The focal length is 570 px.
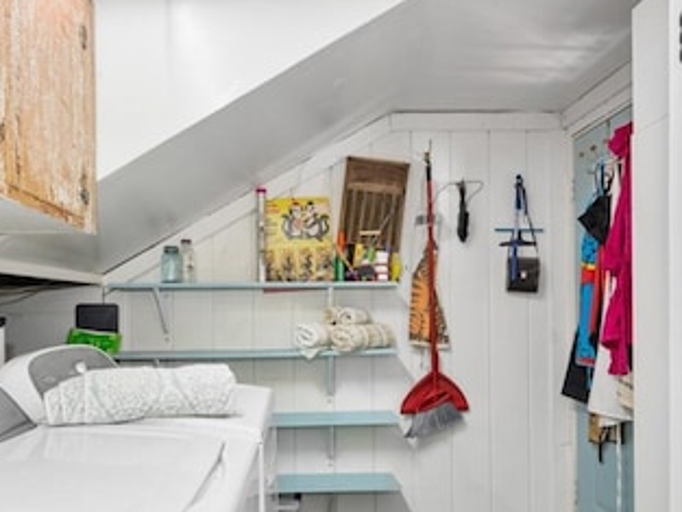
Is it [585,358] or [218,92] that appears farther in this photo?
[585,358]

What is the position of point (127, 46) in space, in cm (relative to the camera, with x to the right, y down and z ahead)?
(-66, -64, 178)

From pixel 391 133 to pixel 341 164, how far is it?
0.33 meters

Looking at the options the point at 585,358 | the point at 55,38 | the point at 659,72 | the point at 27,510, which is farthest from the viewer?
the point at 585,358

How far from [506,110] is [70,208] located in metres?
2.42

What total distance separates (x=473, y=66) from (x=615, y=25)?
0.57 meters

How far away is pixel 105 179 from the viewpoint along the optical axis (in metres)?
1.77

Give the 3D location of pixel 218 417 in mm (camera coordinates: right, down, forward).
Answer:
(-295, 389, 1326)

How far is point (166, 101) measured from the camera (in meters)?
1.78

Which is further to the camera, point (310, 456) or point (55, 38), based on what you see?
point (310, 456)

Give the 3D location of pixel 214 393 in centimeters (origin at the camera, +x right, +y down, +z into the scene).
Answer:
(-31, 33, 133)

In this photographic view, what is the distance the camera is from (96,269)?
277 centimetres

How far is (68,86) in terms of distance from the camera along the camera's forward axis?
1.51 m

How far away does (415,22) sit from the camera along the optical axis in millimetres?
2134

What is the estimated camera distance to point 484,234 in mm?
3163

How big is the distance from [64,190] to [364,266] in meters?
1.69

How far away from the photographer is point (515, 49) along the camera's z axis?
2.46 metres

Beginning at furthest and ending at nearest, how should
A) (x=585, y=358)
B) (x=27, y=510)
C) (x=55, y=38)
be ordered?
(x=585, y=358)
(x=55, y=38)
(x=27, y=510)

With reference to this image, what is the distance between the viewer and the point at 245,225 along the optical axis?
3.02 metres

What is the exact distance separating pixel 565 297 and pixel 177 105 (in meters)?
2.29

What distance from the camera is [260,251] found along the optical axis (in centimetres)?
292

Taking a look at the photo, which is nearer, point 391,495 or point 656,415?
point 656,415

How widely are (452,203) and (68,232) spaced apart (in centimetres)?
203
